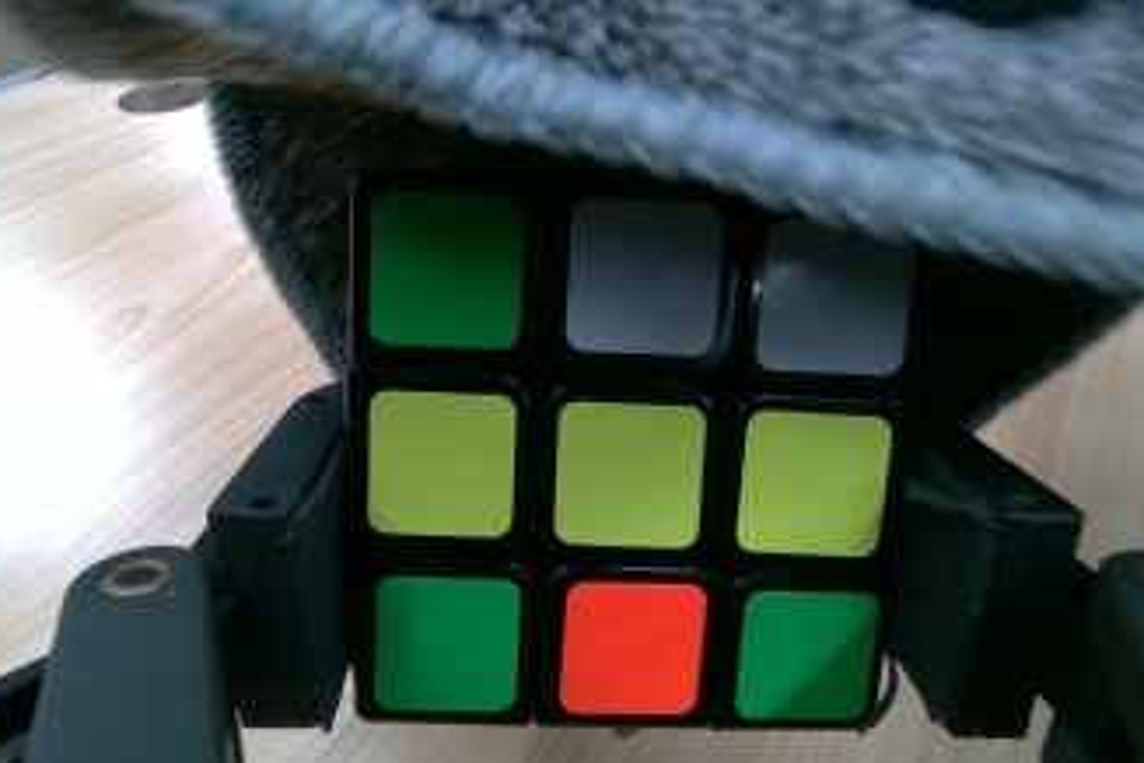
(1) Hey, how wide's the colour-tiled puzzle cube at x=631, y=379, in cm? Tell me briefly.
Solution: The width of the colour-tiled puzzle cube at x=631, y=379 is 6.1 centimetres.
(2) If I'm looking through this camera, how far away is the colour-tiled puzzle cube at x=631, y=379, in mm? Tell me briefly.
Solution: The colour-tiled puzzle cube at x=631, y=379 sits 84 millimetres from the camera.
